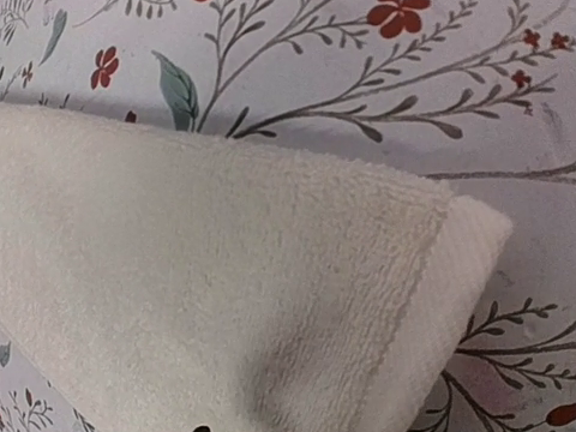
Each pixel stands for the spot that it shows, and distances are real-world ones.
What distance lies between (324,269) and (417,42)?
5.6 cm

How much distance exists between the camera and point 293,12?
3.84 inches

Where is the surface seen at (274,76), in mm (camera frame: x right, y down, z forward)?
(-3, -36, 101)

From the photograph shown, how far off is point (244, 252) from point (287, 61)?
0.162ft

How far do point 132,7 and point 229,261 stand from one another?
0.098 metres

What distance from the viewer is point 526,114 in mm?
74

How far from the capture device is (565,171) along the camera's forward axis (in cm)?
7.0

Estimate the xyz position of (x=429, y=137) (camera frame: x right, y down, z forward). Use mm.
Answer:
(30, -17, 84)

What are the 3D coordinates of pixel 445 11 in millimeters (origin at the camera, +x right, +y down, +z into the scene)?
(35, -46, 80)

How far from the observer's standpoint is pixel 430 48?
0.271ft

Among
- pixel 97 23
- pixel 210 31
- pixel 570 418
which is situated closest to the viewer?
pixel 570 418

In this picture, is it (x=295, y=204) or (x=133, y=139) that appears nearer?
(x=295, y=204)

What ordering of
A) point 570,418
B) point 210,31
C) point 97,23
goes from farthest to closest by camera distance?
point 97,23
point 210,31
point 570,418

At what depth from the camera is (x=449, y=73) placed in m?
0.081

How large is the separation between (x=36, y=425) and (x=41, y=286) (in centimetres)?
10.0

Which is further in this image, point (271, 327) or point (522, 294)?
point (271, 327)

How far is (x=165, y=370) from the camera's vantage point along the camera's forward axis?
0.395ft

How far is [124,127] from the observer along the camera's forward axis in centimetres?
12.0

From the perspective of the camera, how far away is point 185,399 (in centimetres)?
11.7

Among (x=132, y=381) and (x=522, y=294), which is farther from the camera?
(x=132, y=381)

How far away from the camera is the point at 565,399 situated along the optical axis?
0.229ft

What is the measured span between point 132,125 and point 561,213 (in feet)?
0.387
